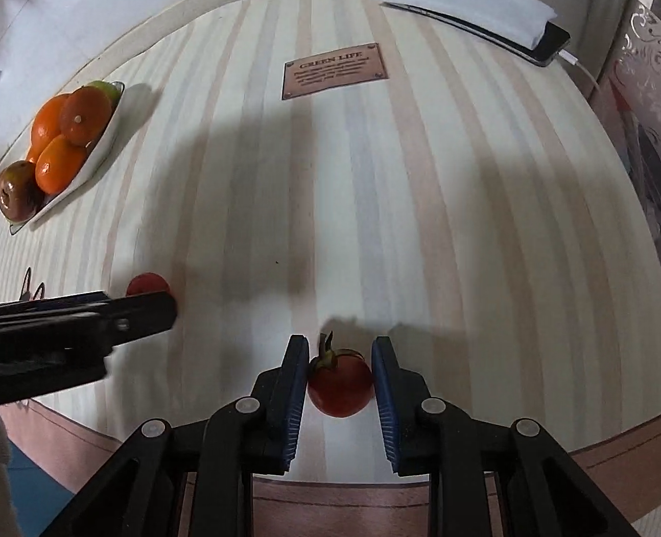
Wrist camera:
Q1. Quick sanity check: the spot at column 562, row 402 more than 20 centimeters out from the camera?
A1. nope

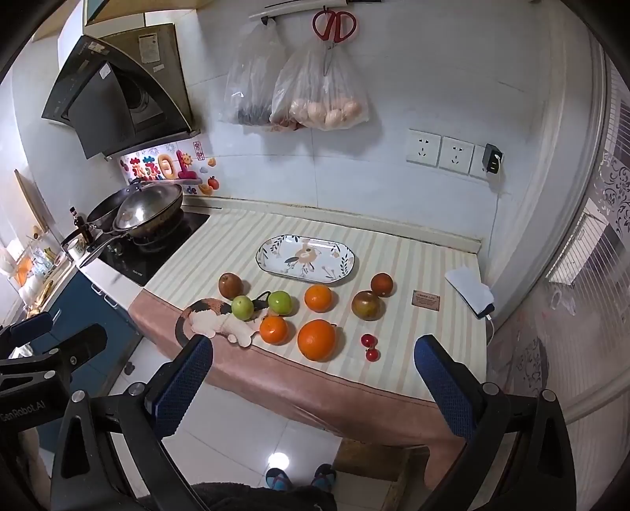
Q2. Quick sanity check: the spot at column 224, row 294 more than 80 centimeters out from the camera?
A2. nope

